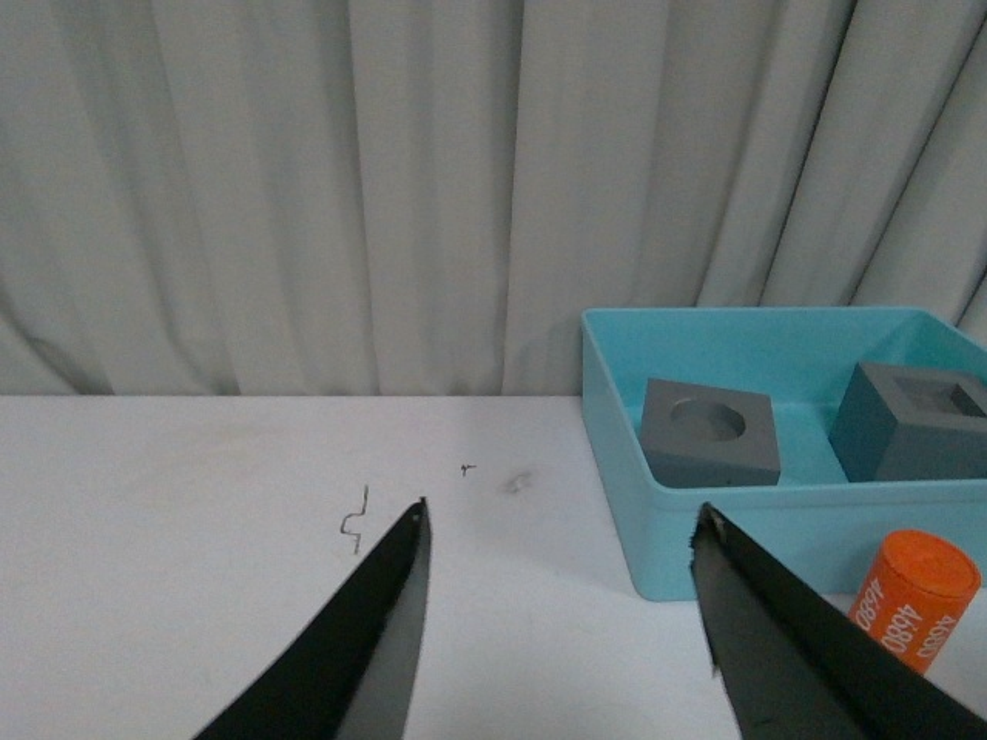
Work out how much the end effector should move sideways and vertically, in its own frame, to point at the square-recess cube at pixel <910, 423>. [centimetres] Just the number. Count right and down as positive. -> 28.2, 17.0
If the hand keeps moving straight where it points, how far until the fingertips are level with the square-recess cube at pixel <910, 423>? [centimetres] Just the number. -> 27.5
